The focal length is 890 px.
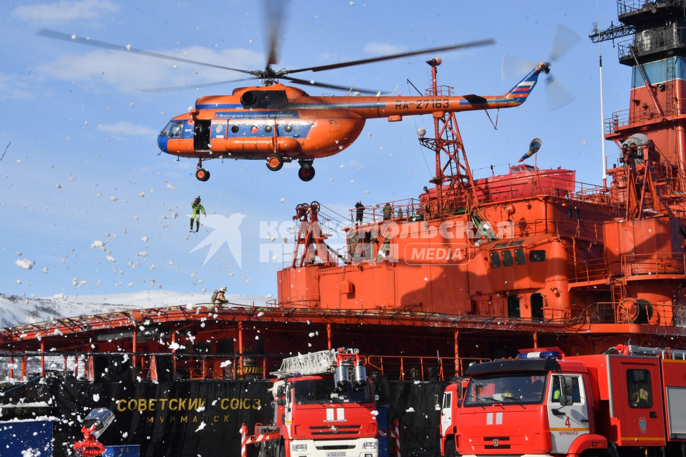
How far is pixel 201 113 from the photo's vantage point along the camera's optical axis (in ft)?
95.2

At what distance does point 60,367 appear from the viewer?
48859 millimetres

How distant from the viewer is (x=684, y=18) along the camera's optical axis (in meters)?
49.4

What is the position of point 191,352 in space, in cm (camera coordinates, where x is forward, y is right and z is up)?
(3428, -587, -478)

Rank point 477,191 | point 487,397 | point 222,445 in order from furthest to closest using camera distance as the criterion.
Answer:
point 477,191 > point 222,445 > point 487,397

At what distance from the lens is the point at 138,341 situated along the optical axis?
35.3 metres

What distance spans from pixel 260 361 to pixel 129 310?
5.05 metres

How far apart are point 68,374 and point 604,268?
2251 centimetres

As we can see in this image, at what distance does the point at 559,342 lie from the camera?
37.1 metres

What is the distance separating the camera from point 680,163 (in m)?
47.2

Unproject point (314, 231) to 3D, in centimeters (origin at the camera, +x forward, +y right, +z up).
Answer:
(4198, -133, -14)

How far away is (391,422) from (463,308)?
44.7 feet

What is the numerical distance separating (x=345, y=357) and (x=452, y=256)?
18845 millimetres

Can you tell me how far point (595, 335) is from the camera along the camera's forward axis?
36246mm

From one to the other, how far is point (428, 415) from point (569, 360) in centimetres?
1509

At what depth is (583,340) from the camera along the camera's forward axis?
120 feet

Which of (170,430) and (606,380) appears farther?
(170,430)

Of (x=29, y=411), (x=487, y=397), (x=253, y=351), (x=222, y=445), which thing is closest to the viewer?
(x=487, y=397)

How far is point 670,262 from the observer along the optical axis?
34965 mm

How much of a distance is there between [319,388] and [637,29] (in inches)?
1477

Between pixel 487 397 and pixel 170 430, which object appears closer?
pixel 487 397

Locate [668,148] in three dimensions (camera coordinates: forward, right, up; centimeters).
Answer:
(4796, 1756, 433)

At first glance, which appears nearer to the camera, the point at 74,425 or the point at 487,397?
the point at 487,397
